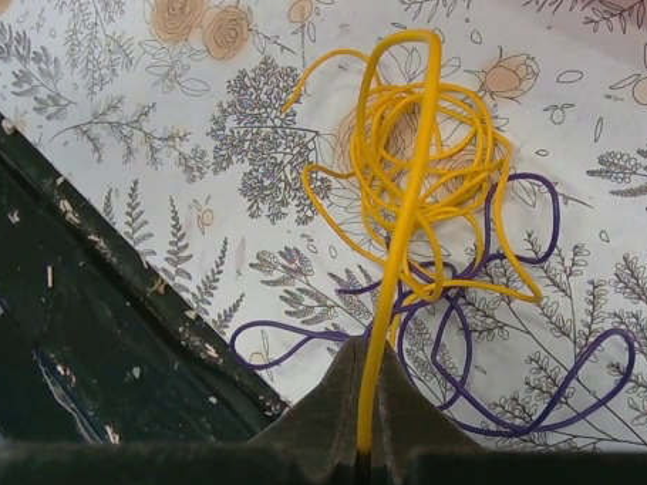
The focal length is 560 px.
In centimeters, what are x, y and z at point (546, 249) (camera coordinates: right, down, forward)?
(7.5, 0.2, 18.2)

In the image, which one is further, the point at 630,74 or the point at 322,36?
the point at 322,36

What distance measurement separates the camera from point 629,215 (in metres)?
0.170

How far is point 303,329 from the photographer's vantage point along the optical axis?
230 millimetres

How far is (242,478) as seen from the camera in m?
0.032

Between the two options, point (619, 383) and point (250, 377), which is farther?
point (250, 377)

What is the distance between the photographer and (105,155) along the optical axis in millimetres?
315

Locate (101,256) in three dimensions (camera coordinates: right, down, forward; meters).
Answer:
(-0.120, 0.008, 0.314)

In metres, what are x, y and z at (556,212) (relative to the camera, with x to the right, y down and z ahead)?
(0.078, -0.010, 0.182)

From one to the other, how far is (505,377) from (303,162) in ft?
0.399

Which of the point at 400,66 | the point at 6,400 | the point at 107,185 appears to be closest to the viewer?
the point at 400,66

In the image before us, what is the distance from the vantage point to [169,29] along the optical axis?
0.993 feet

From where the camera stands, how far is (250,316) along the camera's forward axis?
24.5 cm

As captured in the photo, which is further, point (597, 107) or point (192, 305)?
point (192, 305)

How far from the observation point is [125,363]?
289mm

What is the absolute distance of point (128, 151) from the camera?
306 millimetres

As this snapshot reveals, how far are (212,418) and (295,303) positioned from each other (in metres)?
0.069

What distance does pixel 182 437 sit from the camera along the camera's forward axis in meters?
0.259

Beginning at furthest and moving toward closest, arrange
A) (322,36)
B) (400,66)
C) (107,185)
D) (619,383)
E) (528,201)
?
1. (107,185)
2. (322,36)
3. (400,66)
4. (528,201)
5. (619,383)

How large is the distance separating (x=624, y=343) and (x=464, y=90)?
10.5cm

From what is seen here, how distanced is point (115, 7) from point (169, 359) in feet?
0.656

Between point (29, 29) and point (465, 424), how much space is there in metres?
0.359

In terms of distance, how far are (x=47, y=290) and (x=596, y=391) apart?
0.295 metres
